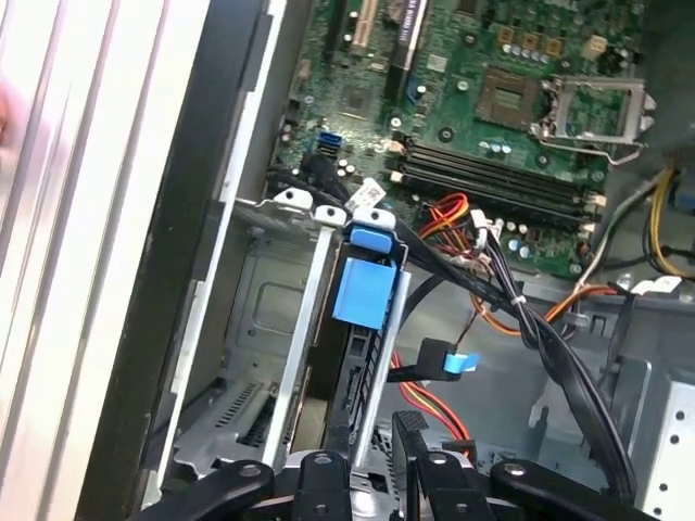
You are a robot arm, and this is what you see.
Query: How far does pixel (528, 486) sit from pixel (118, 310)?
A: 0.32 m
B: 0.21 m
C: 0.49 m
Result: A
Query: Measure pixel (614, 423) to pixel (536, 406), straight line.
A: 0.06 m
B: 0.04 m
Result: A
Query: Please report the distance between the lens and pixel (536, 406).
A: 0.16 m
B: 0.49 m
C: 0.28 m
Result: C
Query: Is pixel (118, 310) nearer the camera than pixel (316, 347), or is it the reverse?
A: pixel (118, 310)
B: pixel (316, 347)
Result: B
Query: Pixel (24, 312) vs pixel (614, 423): how much deeper into the scene is the first?
A: 0.12 m
B: 0.07 m
Result: A
Query: What's the depth of pixel (528, 486) in this frame?
A: 0.15 m
B: 0.05 m
C: 0.07 m
D: 0.10 m
Result: D
Query: How far is pixel (316, 347) to pixel (403, 225)?
A: 0.40 m
B: 0.15 m
C: 0.10 m
D: 0.25 m
Result: C
